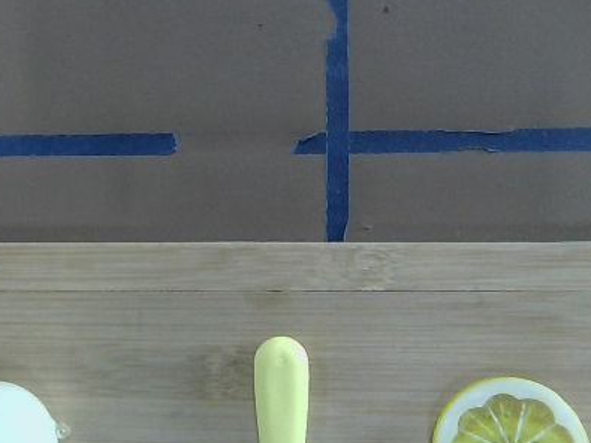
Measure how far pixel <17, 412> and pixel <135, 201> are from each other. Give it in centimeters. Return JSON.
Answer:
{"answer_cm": 10}
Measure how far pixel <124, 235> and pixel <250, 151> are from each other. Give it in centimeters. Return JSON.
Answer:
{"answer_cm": 7}
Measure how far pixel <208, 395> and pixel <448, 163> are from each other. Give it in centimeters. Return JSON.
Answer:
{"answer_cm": 14}
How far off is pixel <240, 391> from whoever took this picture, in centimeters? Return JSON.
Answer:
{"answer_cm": 30}
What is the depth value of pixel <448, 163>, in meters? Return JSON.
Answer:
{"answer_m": 0.30}
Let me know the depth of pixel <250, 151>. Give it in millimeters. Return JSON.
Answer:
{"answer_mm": 306}
